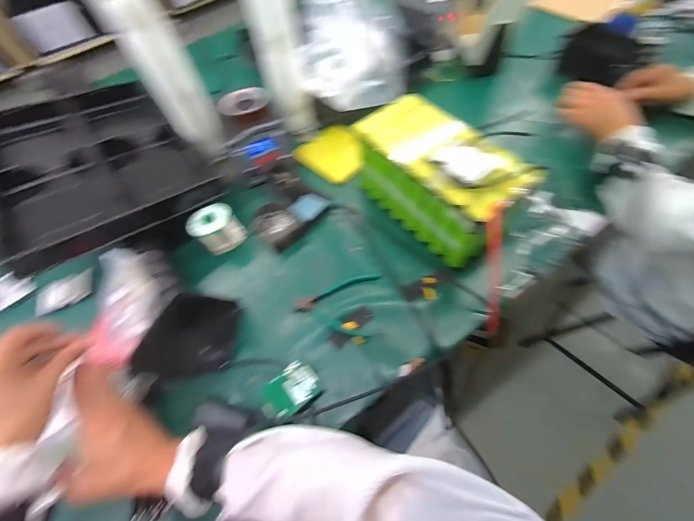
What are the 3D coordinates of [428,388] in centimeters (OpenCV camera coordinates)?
(18.6, 29.1, 69.5)

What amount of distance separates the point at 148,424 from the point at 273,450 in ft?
0.541

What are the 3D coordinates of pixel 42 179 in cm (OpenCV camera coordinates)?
(-56.2, -15.0, 56.4)

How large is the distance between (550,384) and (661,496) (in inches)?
22.17

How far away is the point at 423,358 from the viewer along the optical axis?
1.550ft

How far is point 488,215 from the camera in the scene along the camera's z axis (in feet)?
1.349

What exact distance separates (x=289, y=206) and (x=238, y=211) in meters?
0.122

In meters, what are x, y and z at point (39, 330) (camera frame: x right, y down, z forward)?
(-0.336, 0.076, 0.334)

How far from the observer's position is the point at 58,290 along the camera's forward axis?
0.584 metres

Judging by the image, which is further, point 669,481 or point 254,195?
point 669,481

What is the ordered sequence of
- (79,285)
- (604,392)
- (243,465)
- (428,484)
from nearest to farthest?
(428,484)
(243,465)
(79,285)
(604,392)

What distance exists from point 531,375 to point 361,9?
119.1 cm

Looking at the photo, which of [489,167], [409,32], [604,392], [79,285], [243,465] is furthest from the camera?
[604,392]

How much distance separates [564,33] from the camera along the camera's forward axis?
722mm

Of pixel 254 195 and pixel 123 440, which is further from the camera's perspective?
pixel 254 195

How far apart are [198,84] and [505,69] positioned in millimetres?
771

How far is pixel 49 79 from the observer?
5.803 feet

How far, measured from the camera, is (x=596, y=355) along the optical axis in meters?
1.167

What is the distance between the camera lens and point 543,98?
0.789 metres

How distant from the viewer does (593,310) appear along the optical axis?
109.5 centimetres

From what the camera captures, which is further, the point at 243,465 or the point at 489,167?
the point at 489,167

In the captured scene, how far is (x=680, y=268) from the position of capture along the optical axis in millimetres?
661

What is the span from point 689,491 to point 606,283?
897 millimetres
